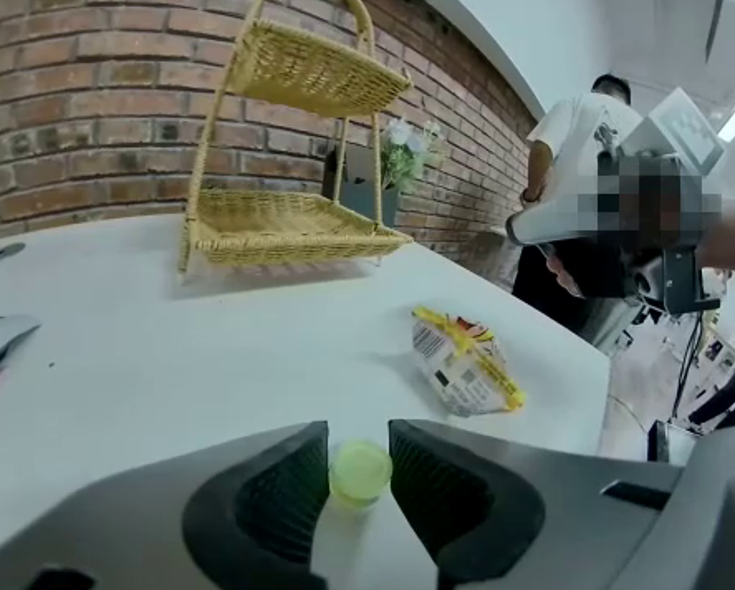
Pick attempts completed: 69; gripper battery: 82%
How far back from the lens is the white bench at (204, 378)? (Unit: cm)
Approx. 12.9 centimeters.

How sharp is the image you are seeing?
Somewhat soft and blurry

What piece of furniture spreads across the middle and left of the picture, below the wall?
Table

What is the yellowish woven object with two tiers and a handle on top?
It is a two-tier wicker basket stand.

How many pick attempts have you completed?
69 pick attempts

